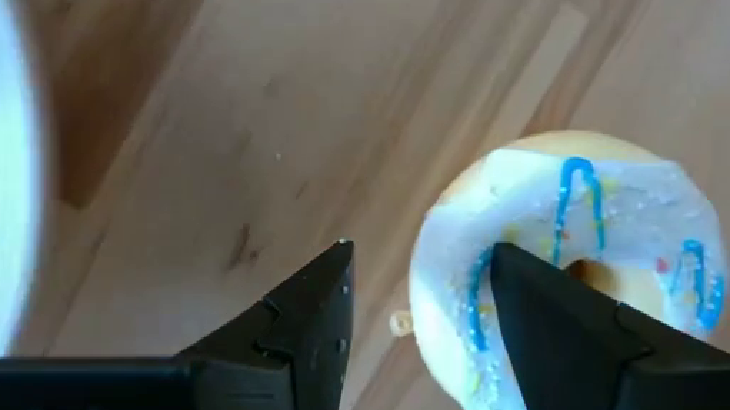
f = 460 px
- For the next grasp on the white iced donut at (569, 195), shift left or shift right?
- Right.
